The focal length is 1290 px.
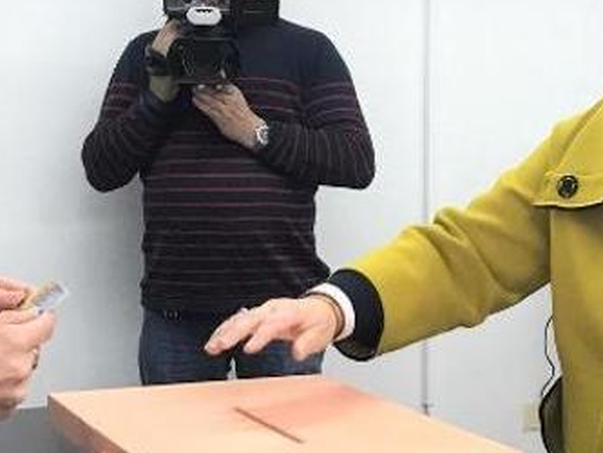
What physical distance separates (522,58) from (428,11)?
1.13ft

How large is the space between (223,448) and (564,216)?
0.57m

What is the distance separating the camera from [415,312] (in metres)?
1.49

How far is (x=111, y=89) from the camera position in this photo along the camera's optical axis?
2886 millimetres

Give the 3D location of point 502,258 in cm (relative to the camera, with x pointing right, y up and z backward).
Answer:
(24, -4, -151)

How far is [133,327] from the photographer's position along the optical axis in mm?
3259

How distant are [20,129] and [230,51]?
2.21 ft

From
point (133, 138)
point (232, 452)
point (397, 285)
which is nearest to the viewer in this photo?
point (232, 452)

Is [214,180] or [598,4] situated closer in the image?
[214,180]

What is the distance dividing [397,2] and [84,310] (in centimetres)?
115

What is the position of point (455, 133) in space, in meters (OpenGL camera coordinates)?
(0.43, 0.26, -3.58)

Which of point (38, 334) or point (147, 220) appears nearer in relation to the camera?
point (38, 334)

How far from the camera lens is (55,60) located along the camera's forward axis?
312 centimetres

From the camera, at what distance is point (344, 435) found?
106 centimetres

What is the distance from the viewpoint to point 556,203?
1412 millimetres

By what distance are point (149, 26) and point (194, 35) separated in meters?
0.56

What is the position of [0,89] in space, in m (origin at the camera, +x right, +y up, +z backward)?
(-0.71, 0.33, -3.09)

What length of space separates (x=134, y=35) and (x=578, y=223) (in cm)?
197

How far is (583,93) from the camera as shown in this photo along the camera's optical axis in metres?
3.73

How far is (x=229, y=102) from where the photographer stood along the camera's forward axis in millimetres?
2732

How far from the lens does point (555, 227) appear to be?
1433mm

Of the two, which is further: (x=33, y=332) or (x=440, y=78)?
(x=440, y=78)

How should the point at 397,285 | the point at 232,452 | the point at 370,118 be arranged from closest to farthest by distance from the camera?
the point at 232,452, the point at 397,285, the point at 370,118
